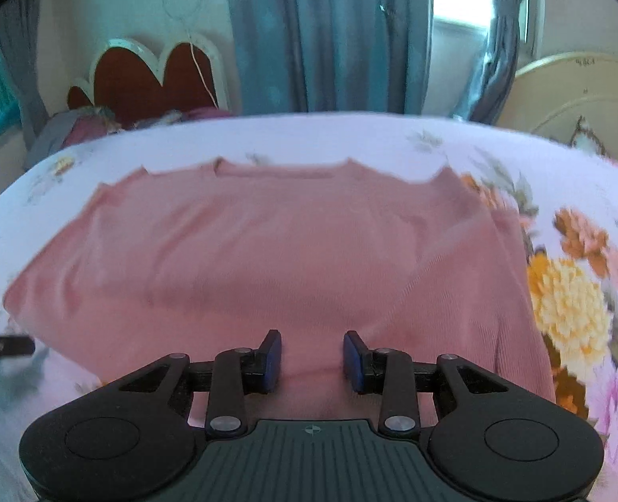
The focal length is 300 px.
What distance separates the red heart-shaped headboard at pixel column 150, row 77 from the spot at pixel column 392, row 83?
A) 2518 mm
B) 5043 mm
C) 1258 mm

C)

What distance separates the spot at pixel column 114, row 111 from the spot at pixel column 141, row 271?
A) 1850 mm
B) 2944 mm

A)

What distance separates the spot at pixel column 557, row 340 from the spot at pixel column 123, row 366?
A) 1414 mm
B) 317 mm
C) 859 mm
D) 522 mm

B)

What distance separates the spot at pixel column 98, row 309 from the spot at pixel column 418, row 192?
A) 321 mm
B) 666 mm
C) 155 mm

A)

